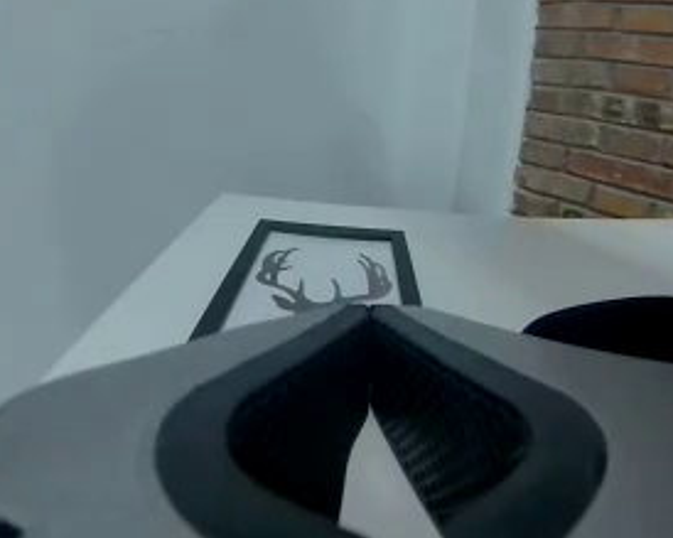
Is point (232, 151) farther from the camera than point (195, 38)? Yes
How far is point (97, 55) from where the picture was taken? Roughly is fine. Approx. 0.36 m
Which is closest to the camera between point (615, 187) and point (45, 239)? Point (45, 239)
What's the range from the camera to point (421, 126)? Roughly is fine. Approx. 0.68 m
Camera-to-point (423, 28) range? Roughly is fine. Approx. 0.59 m
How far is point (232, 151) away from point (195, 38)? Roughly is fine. Approx. 0.18 m
